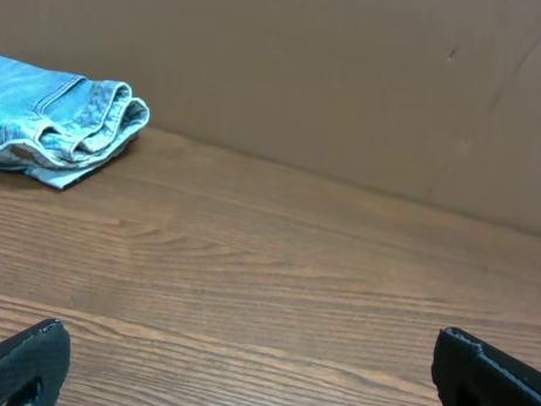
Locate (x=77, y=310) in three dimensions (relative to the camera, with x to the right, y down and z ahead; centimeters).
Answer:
(-14.4, 8.0, 27.7)

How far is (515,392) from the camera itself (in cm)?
6.9

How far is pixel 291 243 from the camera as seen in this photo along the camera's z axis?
17.58 inches

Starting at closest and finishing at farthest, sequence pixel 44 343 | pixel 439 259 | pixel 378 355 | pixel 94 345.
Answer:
pixel 44 343 < pixel 94 345 < pixel 378 355 < pixel 439 259

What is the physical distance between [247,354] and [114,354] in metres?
0.098

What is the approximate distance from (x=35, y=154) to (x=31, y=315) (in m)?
0.166

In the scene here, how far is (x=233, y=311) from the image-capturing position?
328 millimetres

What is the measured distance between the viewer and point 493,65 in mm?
545

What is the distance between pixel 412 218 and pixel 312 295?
0.308m

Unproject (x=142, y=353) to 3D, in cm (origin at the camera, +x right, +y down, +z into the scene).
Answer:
(-9.1, 10.7, 26.5)

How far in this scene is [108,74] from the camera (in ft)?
1.814

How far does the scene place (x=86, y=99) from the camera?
467mm

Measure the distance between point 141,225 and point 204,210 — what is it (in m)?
0.082

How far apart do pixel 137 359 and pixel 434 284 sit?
1.178 feet

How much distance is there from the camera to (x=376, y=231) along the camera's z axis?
1.767 ft

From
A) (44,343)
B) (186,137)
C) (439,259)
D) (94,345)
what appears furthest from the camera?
(186,137)

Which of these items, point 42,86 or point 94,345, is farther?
point 42,86

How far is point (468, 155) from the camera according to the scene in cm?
63.0

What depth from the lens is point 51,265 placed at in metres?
0.303

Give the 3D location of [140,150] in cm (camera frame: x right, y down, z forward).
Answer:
(-18.0, -7.3, 52.2)

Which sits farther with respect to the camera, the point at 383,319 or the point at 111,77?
the point at 111,77

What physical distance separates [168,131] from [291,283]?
0.344 meters

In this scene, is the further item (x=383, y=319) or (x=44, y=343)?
(x=383, y=319)
